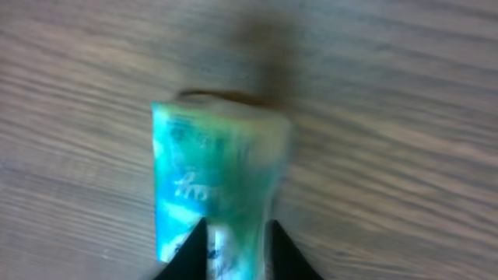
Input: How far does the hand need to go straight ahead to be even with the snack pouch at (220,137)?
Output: 5 mm or so.
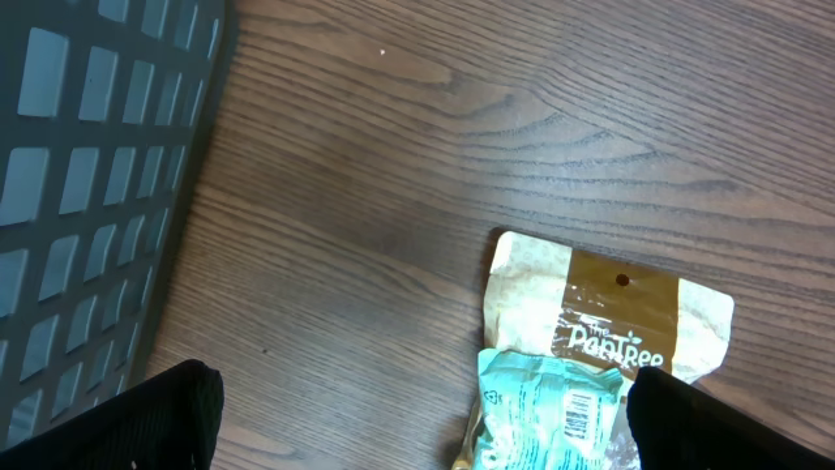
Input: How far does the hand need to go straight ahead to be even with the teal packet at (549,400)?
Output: 101 mm or so.
